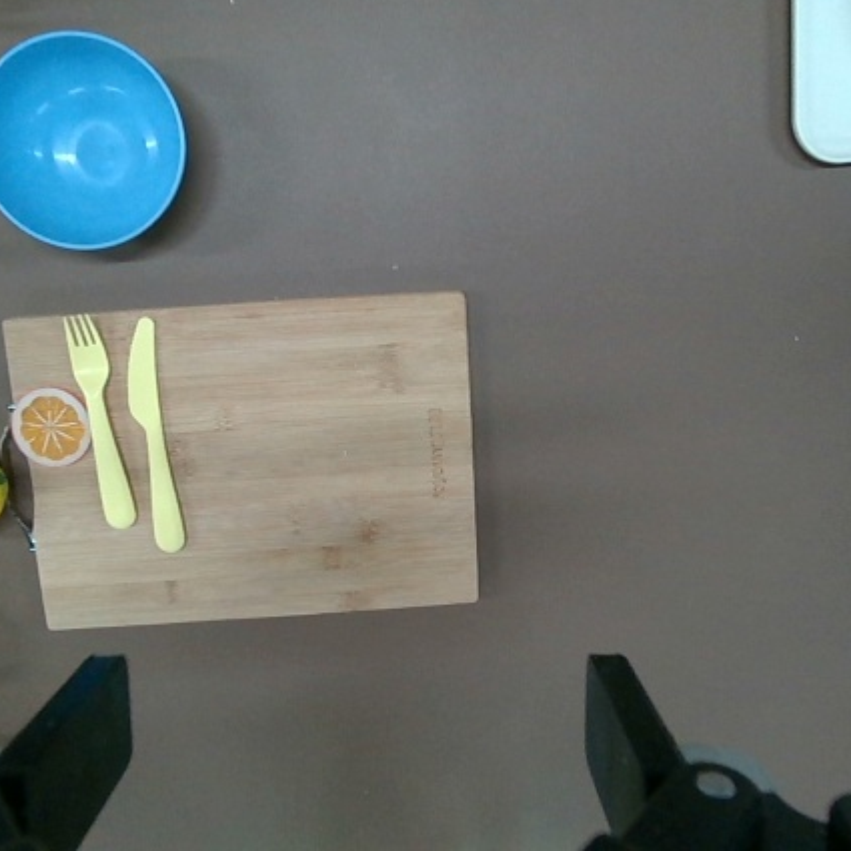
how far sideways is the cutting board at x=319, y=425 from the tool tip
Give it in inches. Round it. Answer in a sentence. With respect to the gripper tips, the lateral displacement of the cutting board at x=319, y=425 is 2 in to the left.
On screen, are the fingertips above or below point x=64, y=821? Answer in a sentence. In the image, the fingertips are above point x=64, y=821.
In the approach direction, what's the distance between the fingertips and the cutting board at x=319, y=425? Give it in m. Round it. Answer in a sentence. The forward offset of the cutting board at x=319, y=425 from the gripper's fingertips along the approach axis is 0.41 m.
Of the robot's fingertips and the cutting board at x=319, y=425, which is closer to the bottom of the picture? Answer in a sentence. The robot's fingertips are closer to the bottom edge than the cutting board at x=319, y=425.
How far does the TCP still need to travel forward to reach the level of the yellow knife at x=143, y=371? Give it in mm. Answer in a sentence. The along-axis distance from the fingertips to the yellow knife at x=143, y=371 works out to 397 mm.
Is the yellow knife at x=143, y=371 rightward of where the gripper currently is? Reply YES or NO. NO.
